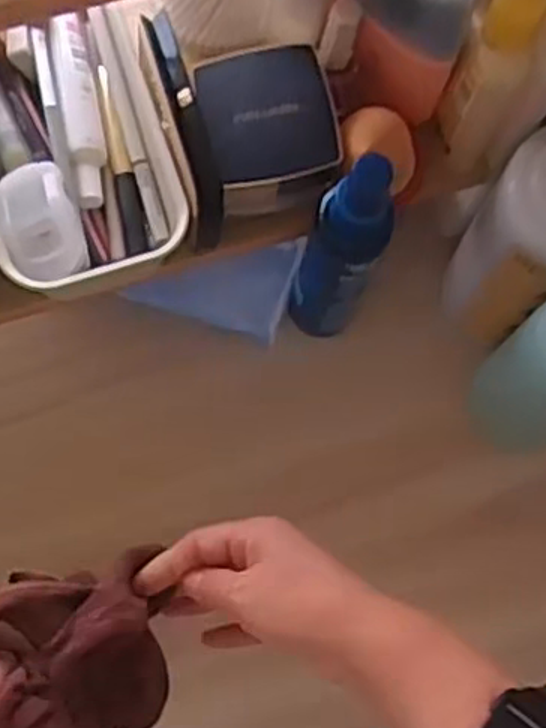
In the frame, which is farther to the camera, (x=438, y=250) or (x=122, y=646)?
(x=438, y=250)

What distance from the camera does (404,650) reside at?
0.362m

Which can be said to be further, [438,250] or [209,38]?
[438,250]

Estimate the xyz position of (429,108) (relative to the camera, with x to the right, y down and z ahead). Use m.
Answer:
(0.087, -0.140, 0.543)

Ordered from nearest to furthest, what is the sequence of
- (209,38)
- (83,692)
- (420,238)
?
(83,692) < (209,38) < (420,238)

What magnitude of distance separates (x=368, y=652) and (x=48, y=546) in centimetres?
26.5

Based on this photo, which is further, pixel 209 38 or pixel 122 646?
pixel 209 38

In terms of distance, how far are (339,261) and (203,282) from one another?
0.121m

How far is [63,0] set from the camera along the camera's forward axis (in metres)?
0.296

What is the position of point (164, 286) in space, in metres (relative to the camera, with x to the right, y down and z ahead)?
(-0.070, -0.047, 0.585)

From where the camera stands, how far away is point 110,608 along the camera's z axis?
404 mm

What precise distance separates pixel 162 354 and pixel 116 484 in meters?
0.091

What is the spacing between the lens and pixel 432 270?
2.037 ft

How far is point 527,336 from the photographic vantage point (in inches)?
19.48

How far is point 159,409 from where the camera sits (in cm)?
58.0

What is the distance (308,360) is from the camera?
591 mm

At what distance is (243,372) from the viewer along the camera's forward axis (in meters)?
0.587

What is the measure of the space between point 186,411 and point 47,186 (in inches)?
6.85

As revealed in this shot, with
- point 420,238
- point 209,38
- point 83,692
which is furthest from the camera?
point 420,238

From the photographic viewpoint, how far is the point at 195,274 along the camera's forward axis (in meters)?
0.579

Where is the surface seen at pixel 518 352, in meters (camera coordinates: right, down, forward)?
(0.133, -0.004, 0.501)

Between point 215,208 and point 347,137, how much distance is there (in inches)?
3.00

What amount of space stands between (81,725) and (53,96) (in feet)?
1.067
